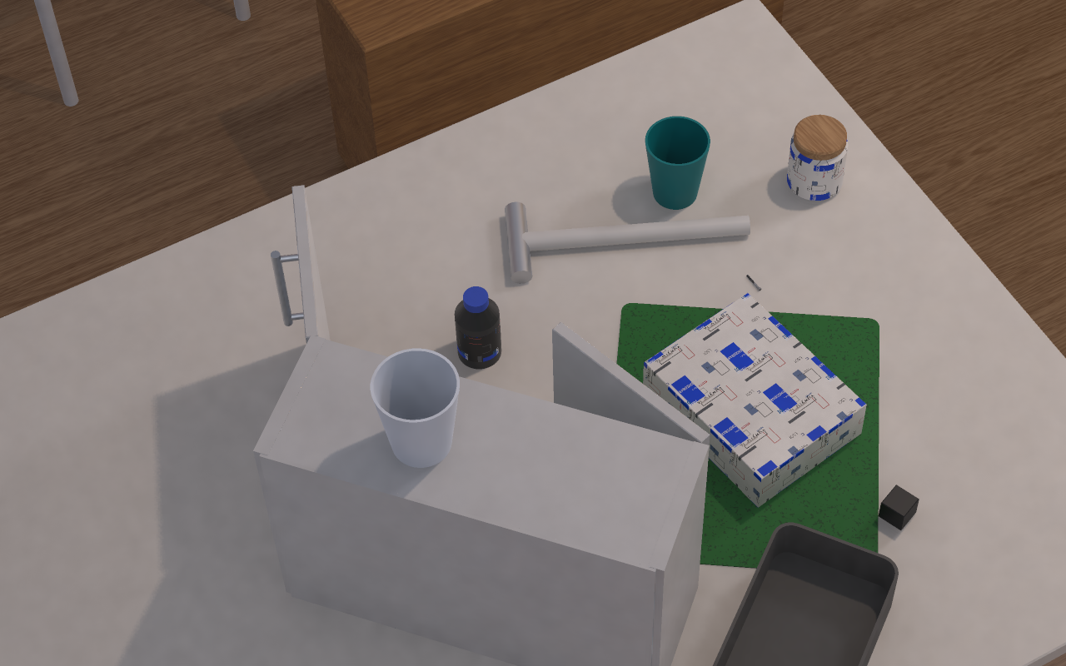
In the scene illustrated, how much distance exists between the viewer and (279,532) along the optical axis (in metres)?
2.372

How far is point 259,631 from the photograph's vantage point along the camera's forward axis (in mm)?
2466

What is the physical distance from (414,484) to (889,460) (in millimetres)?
646

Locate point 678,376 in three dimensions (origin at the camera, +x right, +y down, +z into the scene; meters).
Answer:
(0.171, 0.051, 2.576)

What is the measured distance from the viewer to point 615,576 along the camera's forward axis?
2.195 meters

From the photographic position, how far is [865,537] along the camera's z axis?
8.259 feet

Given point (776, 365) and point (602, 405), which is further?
point (776, 365)

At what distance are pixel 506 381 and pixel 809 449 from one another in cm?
38.1

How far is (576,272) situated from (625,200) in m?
0.132

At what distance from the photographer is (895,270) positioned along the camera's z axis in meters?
2.741

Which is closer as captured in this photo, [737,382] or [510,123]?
[737,382]

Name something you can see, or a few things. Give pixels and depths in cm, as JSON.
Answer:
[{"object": "bottle", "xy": [478, 329], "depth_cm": 260.3}]

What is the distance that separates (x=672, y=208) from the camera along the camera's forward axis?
2.803 m

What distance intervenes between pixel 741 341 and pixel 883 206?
0.329m

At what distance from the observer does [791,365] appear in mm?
2582

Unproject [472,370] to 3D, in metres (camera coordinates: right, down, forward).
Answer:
(-0.073, 0.045, 2.667)

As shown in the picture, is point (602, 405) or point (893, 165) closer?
point (602, 405)

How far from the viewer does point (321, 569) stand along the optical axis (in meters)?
2.410
